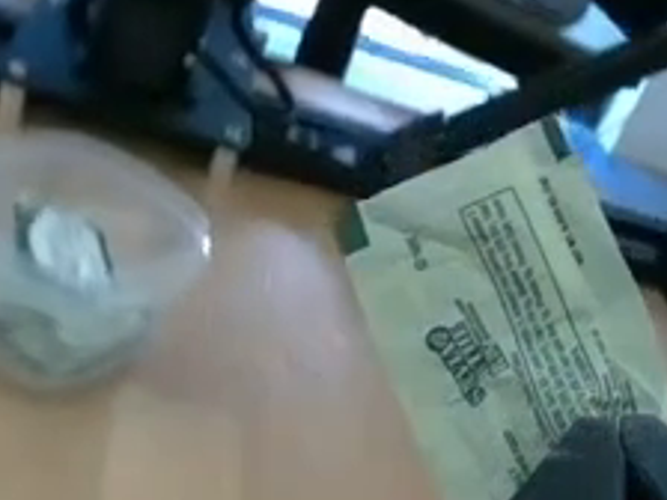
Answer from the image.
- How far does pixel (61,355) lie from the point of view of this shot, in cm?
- About 36.1 centimetres.
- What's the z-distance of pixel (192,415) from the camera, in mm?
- About 382 millimetres.
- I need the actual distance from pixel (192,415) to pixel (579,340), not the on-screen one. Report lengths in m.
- About 0.271 metres.
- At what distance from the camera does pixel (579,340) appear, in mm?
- About 131 millimetres.
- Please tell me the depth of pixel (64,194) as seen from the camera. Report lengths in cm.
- About 40.0 centimetres.
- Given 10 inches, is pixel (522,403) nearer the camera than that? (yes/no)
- Yes.
